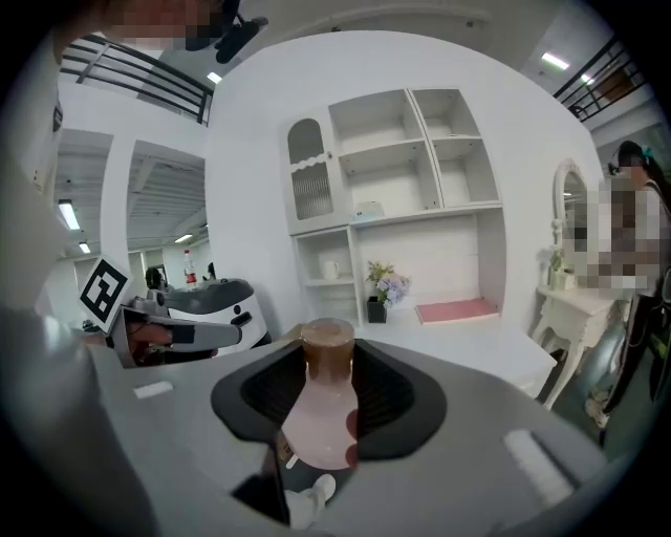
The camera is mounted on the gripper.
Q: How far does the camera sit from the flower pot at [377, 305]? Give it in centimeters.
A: That's 83.2 centimeters.
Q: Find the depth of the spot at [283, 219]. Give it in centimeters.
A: The camera is 111.3 centimeters from the spot at [283, 219].
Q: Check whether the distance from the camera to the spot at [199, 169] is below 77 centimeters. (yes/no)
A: No.
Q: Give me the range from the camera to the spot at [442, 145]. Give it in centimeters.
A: It's about 58.8 centimeters away.
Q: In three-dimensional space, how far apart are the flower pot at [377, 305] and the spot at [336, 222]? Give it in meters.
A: It's about 0.489 meters.
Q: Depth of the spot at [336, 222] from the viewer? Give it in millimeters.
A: Depth: 728 millimeters.
